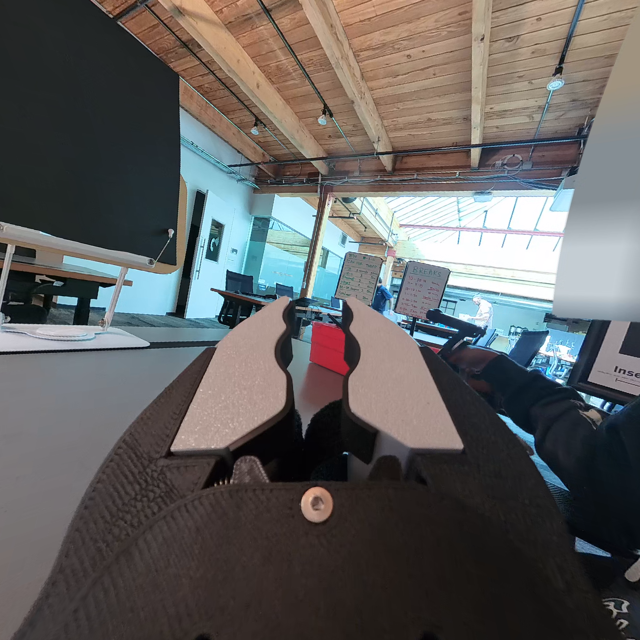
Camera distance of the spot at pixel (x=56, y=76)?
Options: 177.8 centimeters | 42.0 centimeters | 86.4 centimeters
42.0 centimeters
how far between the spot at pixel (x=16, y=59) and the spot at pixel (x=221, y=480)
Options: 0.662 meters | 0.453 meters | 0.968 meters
0.662 meters
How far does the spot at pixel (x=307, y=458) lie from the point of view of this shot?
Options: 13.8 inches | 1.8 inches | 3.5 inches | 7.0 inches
3.5 inches
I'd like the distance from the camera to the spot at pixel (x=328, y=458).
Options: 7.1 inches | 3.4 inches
3.4 inches
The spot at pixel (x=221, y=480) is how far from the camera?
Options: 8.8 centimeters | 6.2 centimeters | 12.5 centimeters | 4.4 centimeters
6.2 centimeters
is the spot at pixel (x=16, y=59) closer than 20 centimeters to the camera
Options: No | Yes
No
